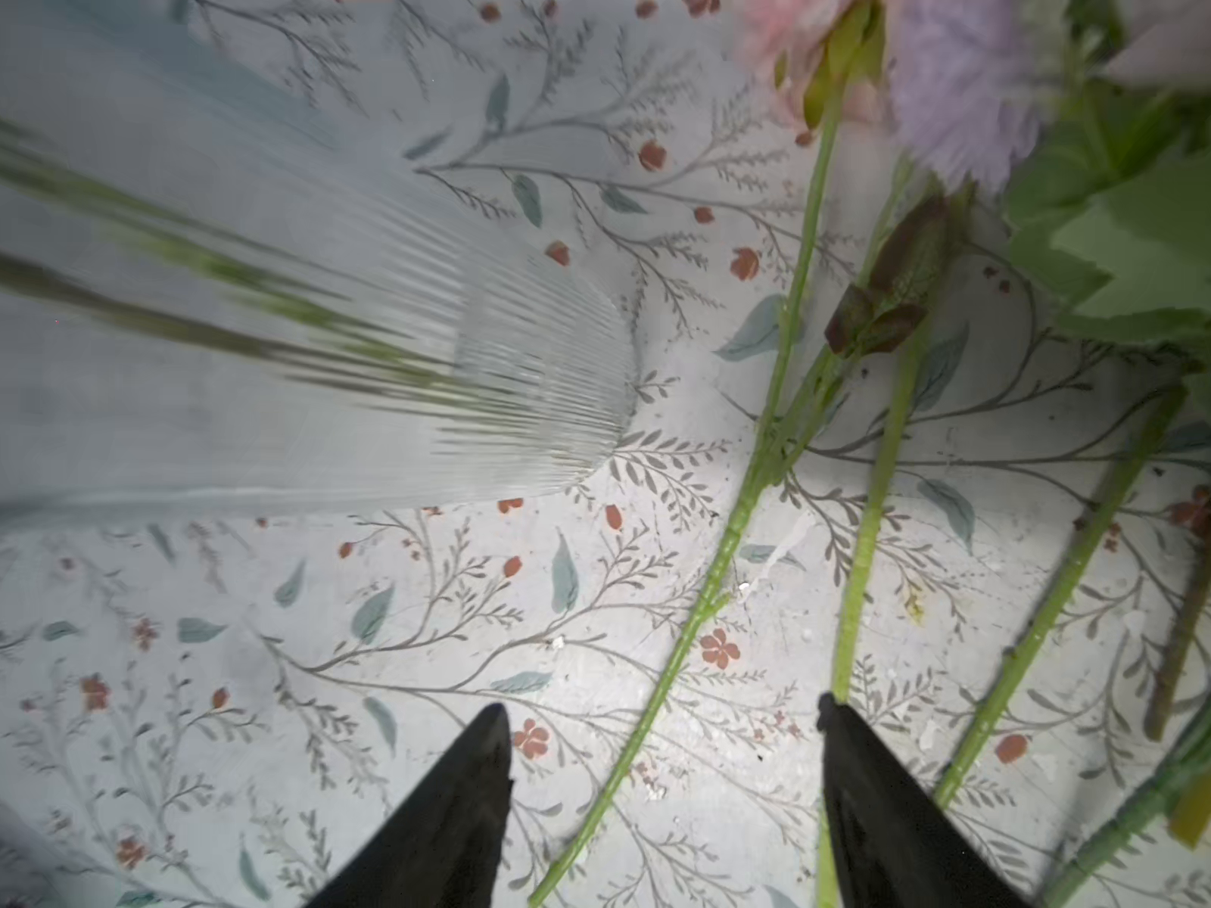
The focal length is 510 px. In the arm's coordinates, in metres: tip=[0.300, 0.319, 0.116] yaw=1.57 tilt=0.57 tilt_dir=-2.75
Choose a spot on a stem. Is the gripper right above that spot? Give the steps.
Stem: at (1016, 663)
Spot straight below the gripper: (726, 601)
Error right in the image ≈ 0.096 m
Error up in the image ≈ -0.015 m
Image right, in the arm's axes = (cos(yaw), sin(yaw)) = (cos(1.57), sin(1.57)) = (0.001, 1.000)
Image up, in the arm's axes = (-sin(yaw), cos(yaw)) = (-1.000, 0.001)
Move = error right * image right + error up * image up = 0.096 * (0.001, 1.000) + (-0.015) * (-1.000, 0.001) = (0.015, 0.096) m
Goal = tip + move = (0.300, 0.319) + (0.015, 0.096) = (0.315, 0.415) m
Length of the move = sqrt(0.015^2 + 0.096^2) = 0.097 m
Lined up (within 0.02 m)? 0.097 >= 0.02, so no
